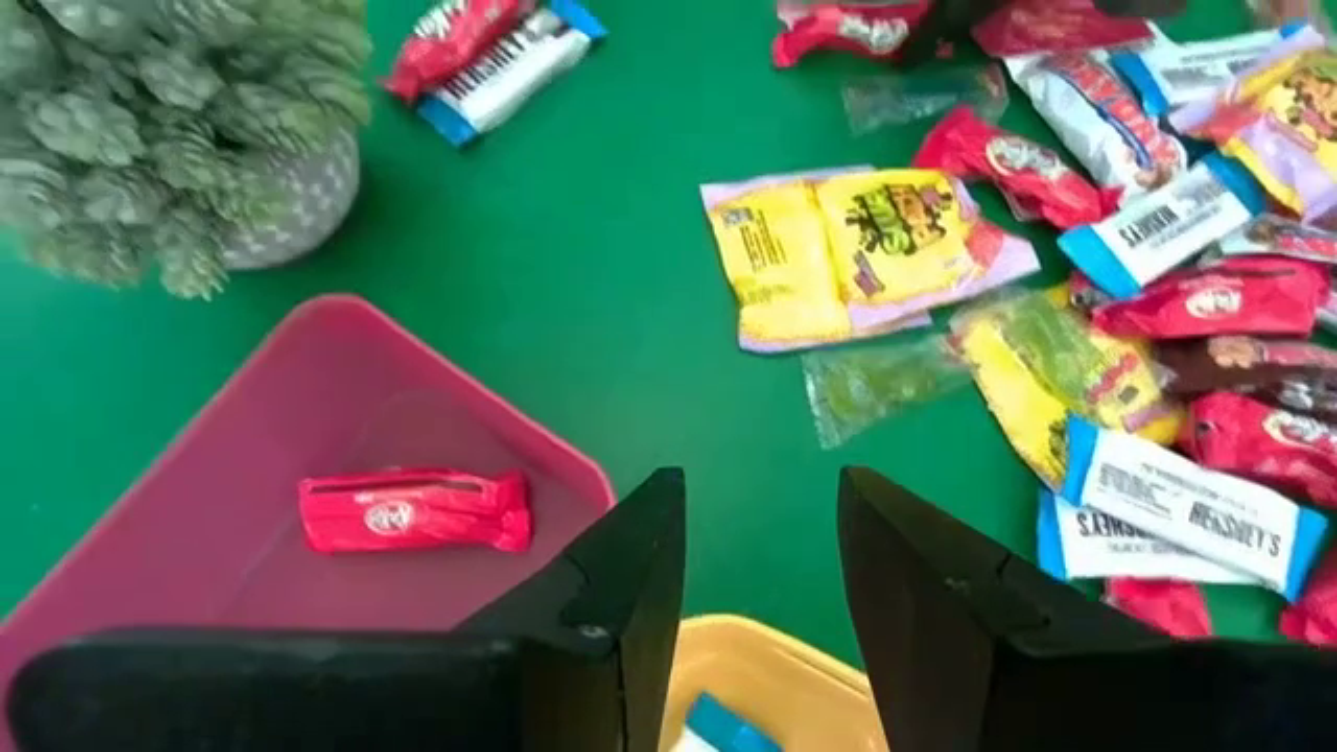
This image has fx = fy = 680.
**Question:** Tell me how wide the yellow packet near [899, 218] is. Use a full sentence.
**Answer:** The real-world width of the yellow packet near [899, 218] is close to 5.6 centimetres.

